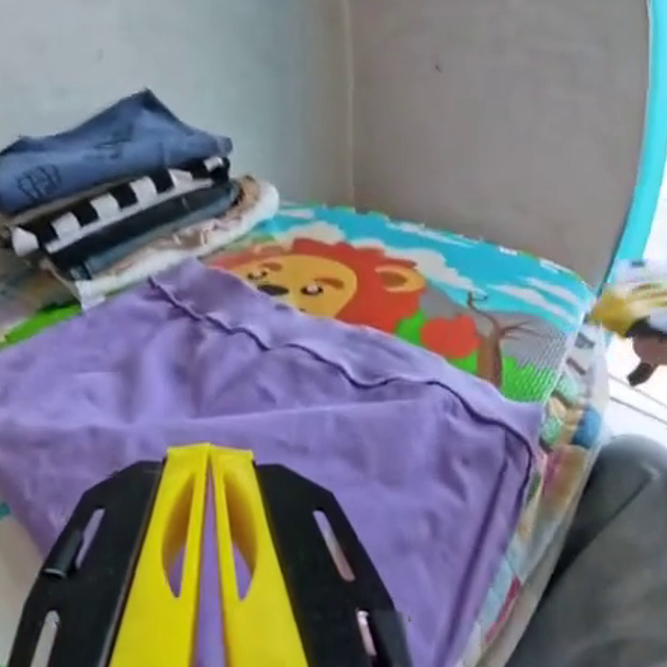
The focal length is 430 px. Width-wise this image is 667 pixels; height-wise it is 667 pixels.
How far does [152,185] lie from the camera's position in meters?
0.725

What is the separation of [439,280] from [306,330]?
0.955 feet

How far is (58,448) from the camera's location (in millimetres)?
348

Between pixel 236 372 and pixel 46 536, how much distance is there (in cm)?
26.9

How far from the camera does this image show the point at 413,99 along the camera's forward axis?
1.781m

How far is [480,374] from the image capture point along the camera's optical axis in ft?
1.628

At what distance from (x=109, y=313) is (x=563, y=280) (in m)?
0.791

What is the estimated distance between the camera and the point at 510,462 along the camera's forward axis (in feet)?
1.159

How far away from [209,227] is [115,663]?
0.880 m

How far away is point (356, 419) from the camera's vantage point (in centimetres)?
38.5

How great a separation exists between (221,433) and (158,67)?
1.207 meters

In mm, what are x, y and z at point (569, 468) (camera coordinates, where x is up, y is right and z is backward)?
(-134, 275, -441)

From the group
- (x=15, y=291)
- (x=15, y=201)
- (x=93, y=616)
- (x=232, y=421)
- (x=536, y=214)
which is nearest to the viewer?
(x=93, y=616)

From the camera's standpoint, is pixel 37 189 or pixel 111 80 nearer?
pixel 37 189

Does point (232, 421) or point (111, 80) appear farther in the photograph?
point (111, 80)

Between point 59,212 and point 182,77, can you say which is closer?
point 59,212

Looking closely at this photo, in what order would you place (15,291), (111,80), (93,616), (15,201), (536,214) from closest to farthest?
(93,616) < (15,201) < (15,291) < (111,80) < (536,214)

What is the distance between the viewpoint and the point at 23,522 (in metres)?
0.280

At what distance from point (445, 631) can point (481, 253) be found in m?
0.729

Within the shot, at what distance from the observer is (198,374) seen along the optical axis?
47.3 cm

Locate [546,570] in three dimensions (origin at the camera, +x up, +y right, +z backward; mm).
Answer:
(-229, 241, -384)

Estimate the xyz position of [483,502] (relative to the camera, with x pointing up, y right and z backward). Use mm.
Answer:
(-127, 126, -319)

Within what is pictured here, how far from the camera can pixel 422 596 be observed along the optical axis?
0.244 metres
